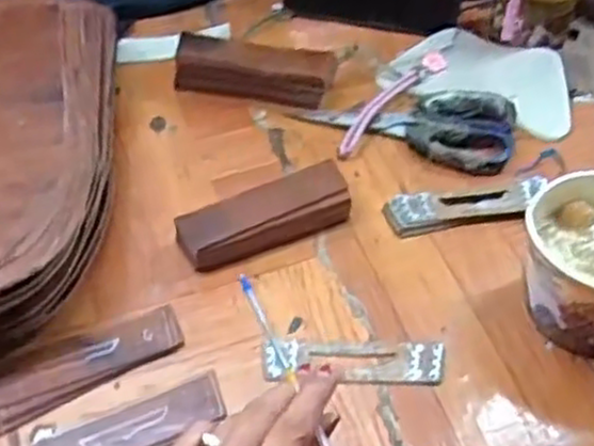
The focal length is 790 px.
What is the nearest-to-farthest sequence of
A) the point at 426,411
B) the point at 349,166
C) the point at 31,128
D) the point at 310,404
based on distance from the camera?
the point at 310,404 < the point at 426,411 < the point at 31,128 < the point at 349,166

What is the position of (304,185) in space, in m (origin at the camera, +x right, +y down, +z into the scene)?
(0.005, -0.027, 0.562)

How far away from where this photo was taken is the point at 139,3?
73.6cm

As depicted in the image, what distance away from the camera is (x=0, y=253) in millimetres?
459

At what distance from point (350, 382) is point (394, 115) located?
0.250 meters

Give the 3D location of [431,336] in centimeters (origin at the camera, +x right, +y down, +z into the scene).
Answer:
(8.5, 7.1, 49.6)

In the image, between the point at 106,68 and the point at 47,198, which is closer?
the point at 47,198

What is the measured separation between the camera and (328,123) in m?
0.642

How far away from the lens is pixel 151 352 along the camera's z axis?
49.3 cm

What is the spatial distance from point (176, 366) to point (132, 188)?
169mm

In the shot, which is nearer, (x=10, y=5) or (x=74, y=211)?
(x=74, y=211)

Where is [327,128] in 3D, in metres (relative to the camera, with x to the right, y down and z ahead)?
(0.025, -0.077, 0.639)

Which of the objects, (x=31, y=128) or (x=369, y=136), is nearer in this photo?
(x=31, y=128)

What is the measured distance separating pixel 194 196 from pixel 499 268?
9.01 inches

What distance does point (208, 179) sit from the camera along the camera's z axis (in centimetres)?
60.9

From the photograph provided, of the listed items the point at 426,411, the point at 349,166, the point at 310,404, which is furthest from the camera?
the point at 349,166

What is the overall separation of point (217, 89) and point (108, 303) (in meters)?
0.234

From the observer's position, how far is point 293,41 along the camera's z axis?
2.480ft

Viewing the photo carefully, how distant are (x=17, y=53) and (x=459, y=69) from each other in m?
0.365

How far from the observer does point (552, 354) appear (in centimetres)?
48.7

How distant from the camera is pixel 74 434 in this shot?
452 millimetres

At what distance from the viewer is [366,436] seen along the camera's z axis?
1.487 feet

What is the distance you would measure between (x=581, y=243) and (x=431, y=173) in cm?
14.9
